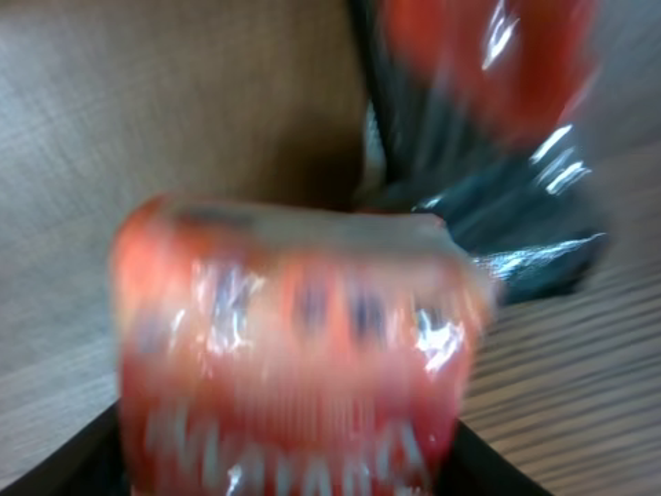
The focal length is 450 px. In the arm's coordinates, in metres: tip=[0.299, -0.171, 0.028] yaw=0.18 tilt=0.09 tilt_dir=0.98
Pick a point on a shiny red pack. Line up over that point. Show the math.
Shiny red pack: pixel (299, 372)
Spot straight below the gripper: (268, 312)
Offset right in the image ≈ 0.002 m
Offset up in the image ≈ 0.027 m (as if seen from straight overhead; perspective puts the point's pixel below the landing spot)
Image right, in the arm's axes = (cos(yaw), sin(yaw)) = (cos(0.18), sin(0.18)) = (0.984, 0.179)
Image up, in the arm's axes = (-sin(yaw), cos(yaw)) = (-0.179, 0.984)
Move = offset right · image right + offset up · image up = 0.002 · (0.984, 0.179) + 0.027 · (-0.179, 0.984) = (-0.003, 0.027) m
New position = tip + move = (0.299, -0.171) + (-0.003, 0.027) = (0.296, -0.144) m
Length of the move = √((-0.003)² + 0.027²) = 0.027 m
Lined up before the move (within 0.02 m)? 0.027 ≥ 0.02, so no
